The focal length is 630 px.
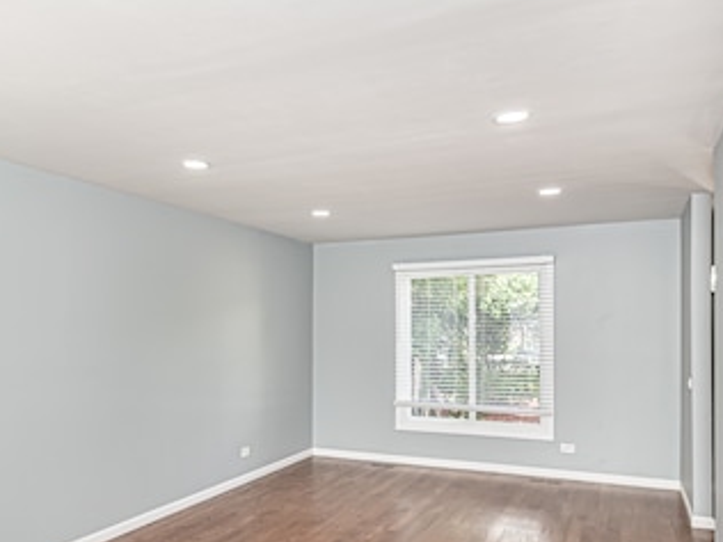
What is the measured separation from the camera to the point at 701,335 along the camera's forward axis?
4.90 metres

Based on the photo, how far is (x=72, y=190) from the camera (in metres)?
4.06

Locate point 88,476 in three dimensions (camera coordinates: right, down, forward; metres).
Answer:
(-1.84, 1.38, 3.97)

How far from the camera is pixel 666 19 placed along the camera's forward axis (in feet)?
7.25

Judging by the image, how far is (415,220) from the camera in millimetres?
5847

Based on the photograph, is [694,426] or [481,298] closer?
[694,426]

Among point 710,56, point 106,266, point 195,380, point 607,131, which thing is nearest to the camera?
point 710,56

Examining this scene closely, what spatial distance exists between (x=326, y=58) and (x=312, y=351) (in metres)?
5.08

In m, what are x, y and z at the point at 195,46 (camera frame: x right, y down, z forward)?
(-0.60, -0.78, 2.26)

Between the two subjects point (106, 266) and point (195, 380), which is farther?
point (195, 380)

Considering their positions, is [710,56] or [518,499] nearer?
[710,56]

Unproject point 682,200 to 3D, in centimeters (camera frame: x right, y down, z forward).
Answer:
(239, -51, 510)

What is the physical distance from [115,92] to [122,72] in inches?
9.1

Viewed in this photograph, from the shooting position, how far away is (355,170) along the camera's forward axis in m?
4.00

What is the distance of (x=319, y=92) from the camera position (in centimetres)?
272

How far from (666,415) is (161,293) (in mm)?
4524

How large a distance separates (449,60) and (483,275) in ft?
14.2

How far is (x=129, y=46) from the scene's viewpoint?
88.1 inches

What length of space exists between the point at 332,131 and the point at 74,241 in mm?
1982

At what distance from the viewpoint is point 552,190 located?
4.70 metres

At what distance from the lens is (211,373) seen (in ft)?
17.6

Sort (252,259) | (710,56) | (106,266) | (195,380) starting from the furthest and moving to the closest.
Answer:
(252,259) > (195,380) > (106,266) > (710,56)

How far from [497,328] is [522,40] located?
14.7 ft
